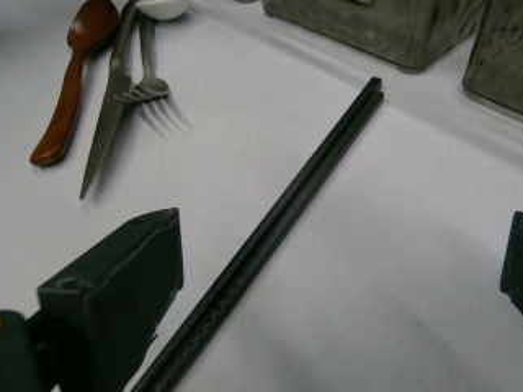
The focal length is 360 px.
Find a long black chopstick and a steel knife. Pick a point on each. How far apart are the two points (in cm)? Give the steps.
Long black chopstick: at (182, 351), depth ≈ 12.0 cm
Steel knife: at (118, 85), depth ≈ 22.4 cm
Offset across the image ≈ 14.5 cm
Depth offset = 22.4 - 12.0 = 10.4 cm
Distance = sqrt(offset across the image^2 + depth offset^2) = sqrt(14.5^2 + 10.4^2) = 17.8 cm
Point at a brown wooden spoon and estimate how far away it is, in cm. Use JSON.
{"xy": [97, 20], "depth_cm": 26.7}
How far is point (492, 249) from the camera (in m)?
0.136
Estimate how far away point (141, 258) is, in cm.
6.7
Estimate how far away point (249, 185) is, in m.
0.169
